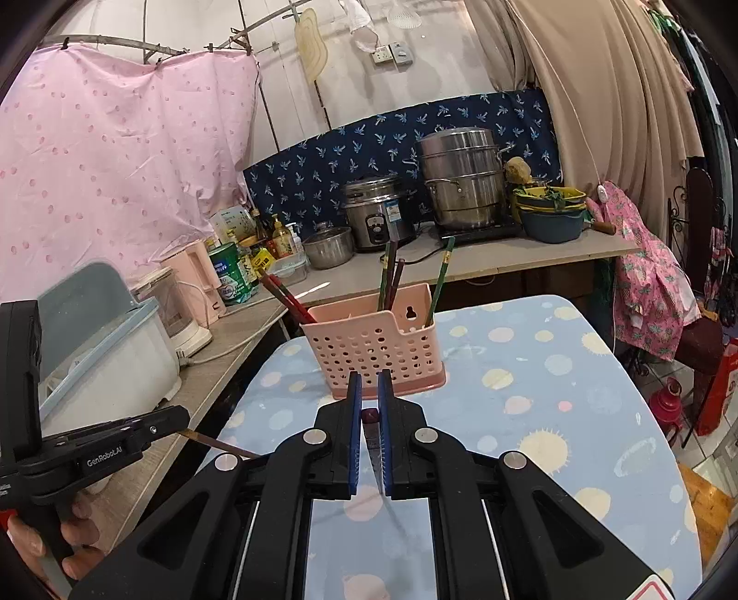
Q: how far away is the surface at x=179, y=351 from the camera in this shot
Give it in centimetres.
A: 55.2 cm
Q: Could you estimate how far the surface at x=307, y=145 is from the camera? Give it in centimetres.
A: 109.5 cm
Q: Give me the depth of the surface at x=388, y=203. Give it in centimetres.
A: 93.0 cm
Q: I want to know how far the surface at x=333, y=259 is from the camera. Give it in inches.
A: 38.8 in
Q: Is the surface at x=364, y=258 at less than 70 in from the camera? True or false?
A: true
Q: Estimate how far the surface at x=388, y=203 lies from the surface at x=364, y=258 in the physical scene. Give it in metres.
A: 0.213 m
